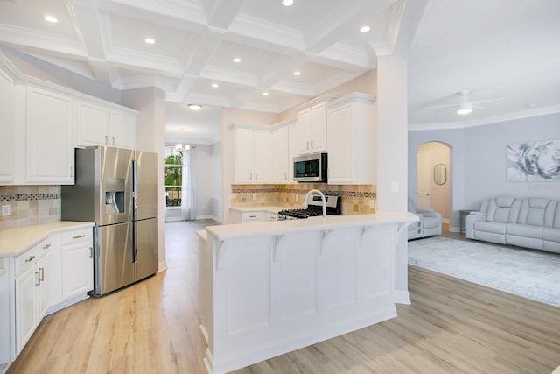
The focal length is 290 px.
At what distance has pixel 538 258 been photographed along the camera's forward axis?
200 inches

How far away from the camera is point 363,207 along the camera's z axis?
3764mm

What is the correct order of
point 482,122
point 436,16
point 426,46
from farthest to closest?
point 482,122, point 426,46, point 436,16

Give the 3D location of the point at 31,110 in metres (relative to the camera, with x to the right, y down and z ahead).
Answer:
(-2.59, -0.79, 2.97)

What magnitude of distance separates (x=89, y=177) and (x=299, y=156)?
2842mm

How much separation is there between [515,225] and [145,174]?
7.16 m

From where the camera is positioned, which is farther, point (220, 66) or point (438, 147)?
point (438, 147)

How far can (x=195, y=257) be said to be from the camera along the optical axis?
206 inches

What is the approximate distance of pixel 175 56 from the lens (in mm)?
3586

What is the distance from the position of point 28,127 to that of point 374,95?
385cm

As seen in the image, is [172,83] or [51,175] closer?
[51,175]

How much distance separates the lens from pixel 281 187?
19.2 feet

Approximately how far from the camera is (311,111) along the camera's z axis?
13.8ft

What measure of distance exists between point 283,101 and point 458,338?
173 inches

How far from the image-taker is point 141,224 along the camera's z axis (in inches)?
155

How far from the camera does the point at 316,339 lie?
2412 millimetres

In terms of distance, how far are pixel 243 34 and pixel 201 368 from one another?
9.67 feet

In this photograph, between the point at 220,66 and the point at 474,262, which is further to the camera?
the point at 474,262

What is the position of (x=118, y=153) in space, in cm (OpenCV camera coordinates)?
(-205, -42, 362)

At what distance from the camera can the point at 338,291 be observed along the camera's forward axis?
258 cm

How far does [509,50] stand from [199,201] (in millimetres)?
9198

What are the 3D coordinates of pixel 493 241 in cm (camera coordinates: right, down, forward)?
(465, 118, 621)

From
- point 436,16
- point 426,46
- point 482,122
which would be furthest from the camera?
point 482,122
